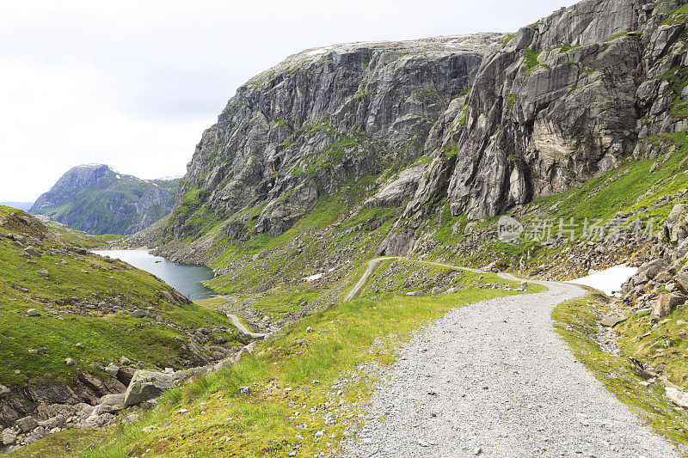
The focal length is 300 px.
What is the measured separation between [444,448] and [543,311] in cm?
2329

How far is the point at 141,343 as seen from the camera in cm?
3409

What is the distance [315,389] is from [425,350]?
7.12 metres

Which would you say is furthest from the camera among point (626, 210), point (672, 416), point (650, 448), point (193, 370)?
point (626, 210)

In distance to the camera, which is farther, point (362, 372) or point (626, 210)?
point (626, 210)

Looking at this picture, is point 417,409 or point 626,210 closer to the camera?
point 417,409

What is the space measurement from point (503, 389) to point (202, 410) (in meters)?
11.6

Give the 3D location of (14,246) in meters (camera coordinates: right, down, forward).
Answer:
(-50.93, 2.66, 46.41)

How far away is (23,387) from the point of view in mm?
20766

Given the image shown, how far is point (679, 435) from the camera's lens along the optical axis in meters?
8.94

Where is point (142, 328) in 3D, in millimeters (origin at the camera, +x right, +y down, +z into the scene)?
(-24832, 12283, 37000)

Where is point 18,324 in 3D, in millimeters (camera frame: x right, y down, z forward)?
(-28046, 8225, 25891)

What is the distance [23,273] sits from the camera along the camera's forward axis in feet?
129

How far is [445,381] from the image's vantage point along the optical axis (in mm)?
12656

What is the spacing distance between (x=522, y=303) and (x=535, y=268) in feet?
121

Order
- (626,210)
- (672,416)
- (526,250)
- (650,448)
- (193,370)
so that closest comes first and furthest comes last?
(650,448) → (672,416) → (193,370) → (626,210) → (526,250)

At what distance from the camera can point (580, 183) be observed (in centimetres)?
7856

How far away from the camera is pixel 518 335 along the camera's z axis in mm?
19047

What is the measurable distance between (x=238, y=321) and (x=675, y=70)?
126 metres

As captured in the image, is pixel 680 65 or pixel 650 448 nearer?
pixel 650 448

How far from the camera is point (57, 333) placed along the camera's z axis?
2748 centimetres

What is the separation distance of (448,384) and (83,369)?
28891 mm

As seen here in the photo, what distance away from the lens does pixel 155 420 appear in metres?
11.5
